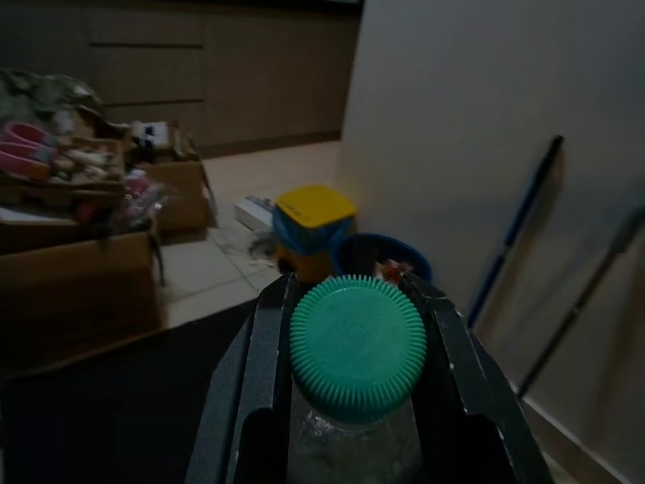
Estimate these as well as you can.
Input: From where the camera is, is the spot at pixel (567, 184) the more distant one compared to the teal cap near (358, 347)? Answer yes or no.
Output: Yes.
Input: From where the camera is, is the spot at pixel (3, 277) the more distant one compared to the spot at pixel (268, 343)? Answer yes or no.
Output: Yes.
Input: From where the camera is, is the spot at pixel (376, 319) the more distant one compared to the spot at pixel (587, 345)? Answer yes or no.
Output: No.
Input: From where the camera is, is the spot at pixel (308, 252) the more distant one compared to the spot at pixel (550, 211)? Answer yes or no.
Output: Yes.
